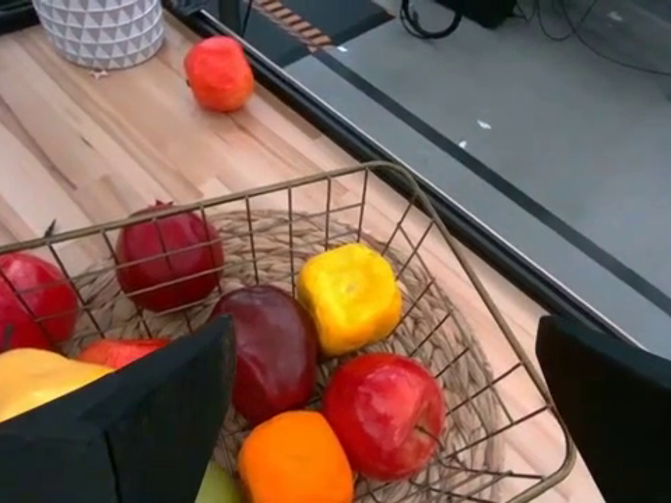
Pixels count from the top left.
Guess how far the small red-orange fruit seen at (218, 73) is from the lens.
Approx. 18.6 in

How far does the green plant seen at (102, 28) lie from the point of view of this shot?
Approx. 19.3 in

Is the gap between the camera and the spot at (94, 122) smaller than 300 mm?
No

